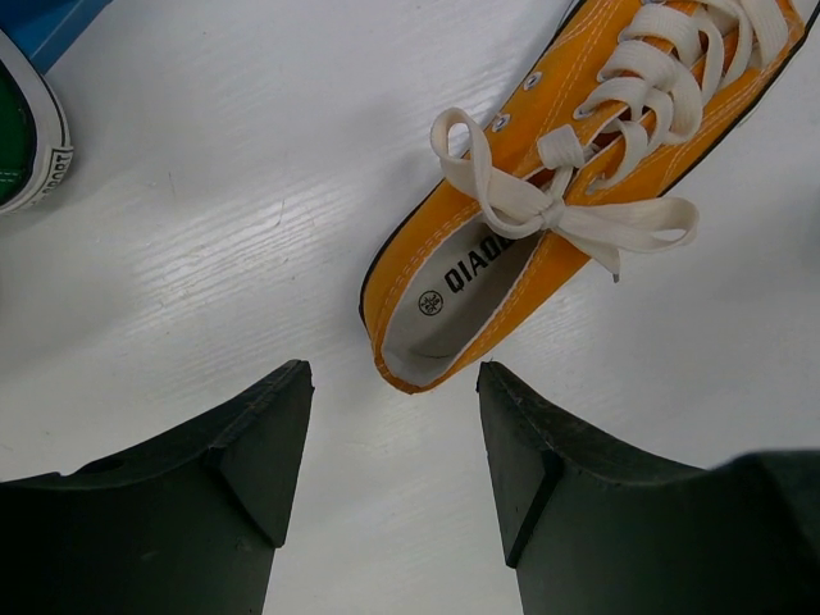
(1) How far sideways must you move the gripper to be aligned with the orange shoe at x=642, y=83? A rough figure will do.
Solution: 0.08 m right.
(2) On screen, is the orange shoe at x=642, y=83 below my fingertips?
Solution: No.
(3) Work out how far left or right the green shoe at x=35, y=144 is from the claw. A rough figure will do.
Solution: 0.13 m left.
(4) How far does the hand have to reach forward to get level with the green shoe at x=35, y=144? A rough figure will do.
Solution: 0.08 m.
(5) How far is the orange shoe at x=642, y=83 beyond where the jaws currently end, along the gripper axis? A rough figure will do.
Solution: 0.07 m.
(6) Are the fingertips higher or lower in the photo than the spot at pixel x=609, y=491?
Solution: Higher.
